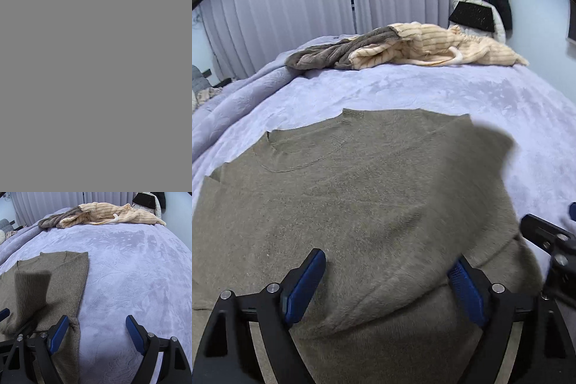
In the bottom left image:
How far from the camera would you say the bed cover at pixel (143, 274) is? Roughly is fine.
~180 millimeters
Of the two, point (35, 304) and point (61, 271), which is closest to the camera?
point (35, 304)
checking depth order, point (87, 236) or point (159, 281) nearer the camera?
point (159, 281)
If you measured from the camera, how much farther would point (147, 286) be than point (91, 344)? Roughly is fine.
~49 millimeters
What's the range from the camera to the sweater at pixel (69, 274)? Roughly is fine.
~183 millimeters
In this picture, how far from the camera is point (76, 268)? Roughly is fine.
~188 millimeters
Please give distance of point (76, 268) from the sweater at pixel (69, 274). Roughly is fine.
~19 millimeters
